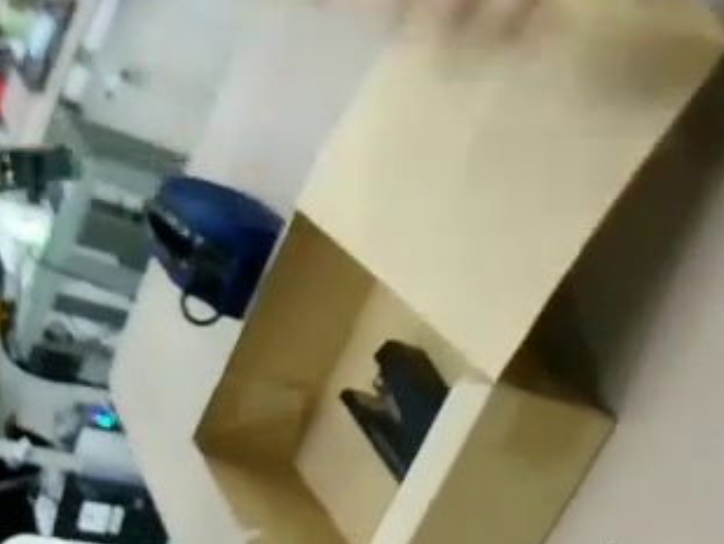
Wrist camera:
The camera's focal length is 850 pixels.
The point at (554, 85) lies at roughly 397 mm from the camera.
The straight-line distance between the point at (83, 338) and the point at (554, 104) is 2210 mm.
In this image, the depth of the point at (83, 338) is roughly 2393 mm.
